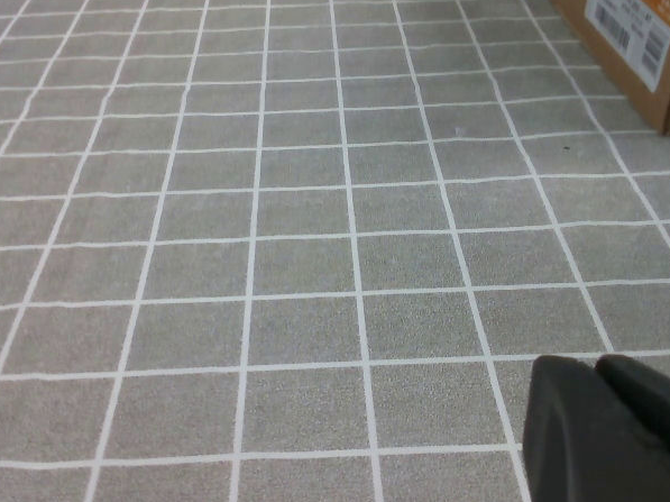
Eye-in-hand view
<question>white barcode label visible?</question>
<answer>Yes</answer>
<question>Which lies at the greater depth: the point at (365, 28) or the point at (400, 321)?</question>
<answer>The point at (365, 28)</answer>
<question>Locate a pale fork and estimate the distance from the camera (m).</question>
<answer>There isn't a pale fork in this view.</answer>
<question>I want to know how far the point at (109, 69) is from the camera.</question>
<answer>0.457 m</answer>
